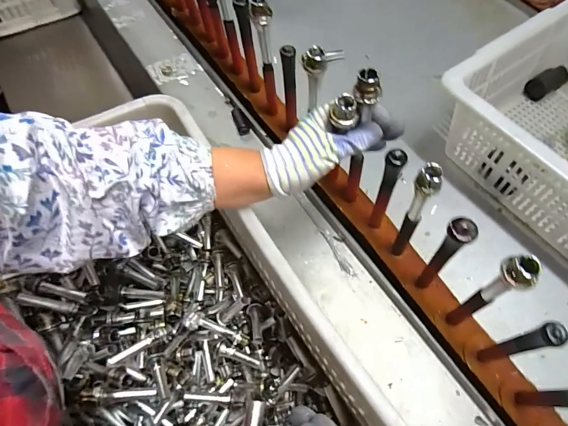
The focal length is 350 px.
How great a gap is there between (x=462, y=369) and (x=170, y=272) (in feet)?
1.56

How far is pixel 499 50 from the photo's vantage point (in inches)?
19.25

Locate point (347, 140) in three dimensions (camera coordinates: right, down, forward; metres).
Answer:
(0.065, -0.072, 0.350)

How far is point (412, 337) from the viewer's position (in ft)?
1.37

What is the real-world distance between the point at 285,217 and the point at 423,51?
526 millimetres

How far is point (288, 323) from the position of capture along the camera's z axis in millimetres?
523

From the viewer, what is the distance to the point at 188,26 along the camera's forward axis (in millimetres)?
747

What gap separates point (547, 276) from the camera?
1.479ft

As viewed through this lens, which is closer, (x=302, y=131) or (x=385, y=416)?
(x=385, y=416)

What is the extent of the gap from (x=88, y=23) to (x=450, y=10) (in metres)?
1.01

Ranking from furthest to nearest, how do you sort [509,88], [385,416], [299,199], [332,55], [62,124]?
[332,55], [509,88], [299,199], [62,124], [385,416]

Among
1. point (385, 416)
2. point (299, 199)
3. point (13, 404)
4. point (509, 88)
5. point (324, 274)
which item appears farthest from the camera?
point (509, 88)

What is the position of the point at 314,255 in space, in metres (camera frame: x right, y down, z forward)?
(0.044, 0.059, 0.479)

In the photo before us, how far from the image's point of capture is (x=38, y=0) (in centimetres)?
108.1

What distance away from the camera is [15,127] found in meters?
0.29

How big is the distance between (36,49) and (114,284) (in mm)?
919

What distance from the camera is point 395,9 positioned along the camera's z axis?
786 mm

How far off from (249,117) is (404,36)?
42.6 centimetres

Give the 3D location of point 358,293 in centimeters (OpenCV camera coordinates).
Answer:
(9.9, 10.7, 45.0)

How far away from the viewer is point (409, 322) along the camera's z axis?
16.79 inches

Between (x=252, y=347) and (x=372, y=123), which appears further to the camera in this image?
(x=252, y=347)

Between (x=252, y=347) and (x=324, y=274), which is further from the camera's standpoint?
(x=252, y=347)

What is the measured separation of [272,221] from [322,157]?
6.94 inches
